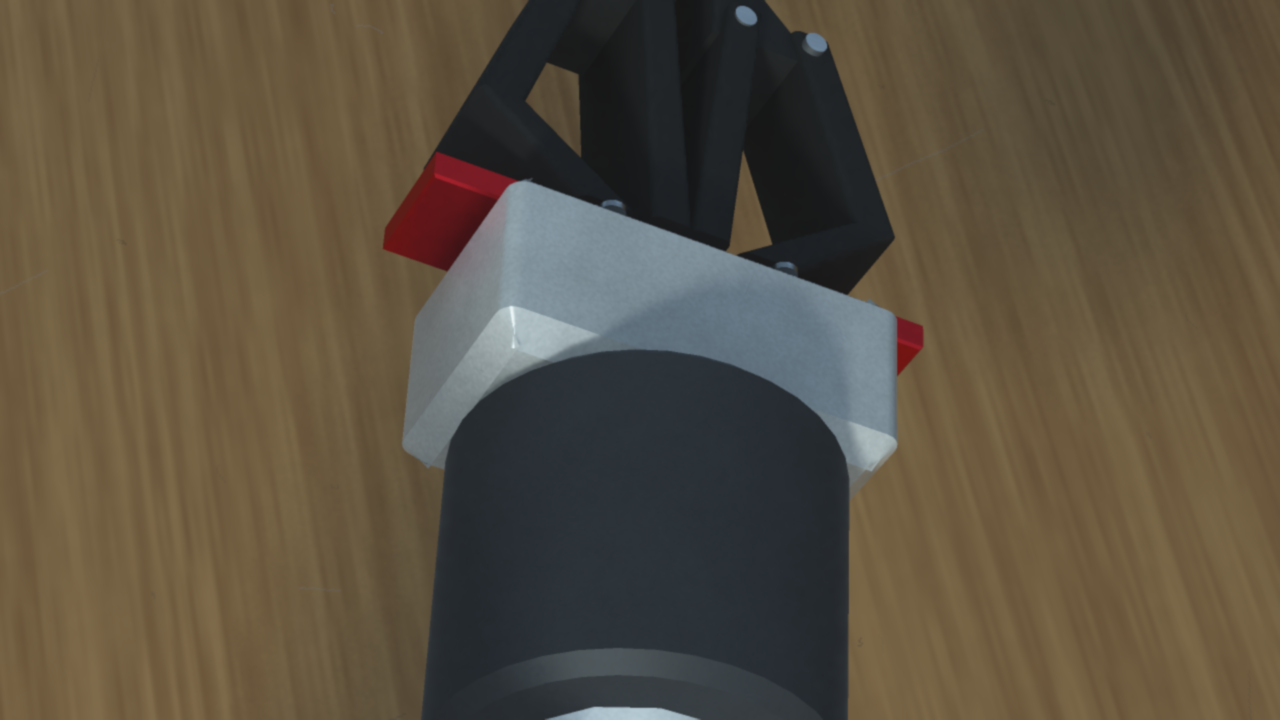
closer to viewer the point at x=1195, y=261 vs the point at x=494, y=489: point at x=494, y=489
point-to-point distance the point at x=880, y=177–the point at x=494, y=489 (centimeters): 48.1
closest between the point at x=795, y=80 and the point at x=880, y=177: point at x=795, y=80
distance camera to the point at x=43, y=79 (centimeters): 110.0
the point at x=471, y=626–the point at x=584, y=686 distance (centimeters): 2.5
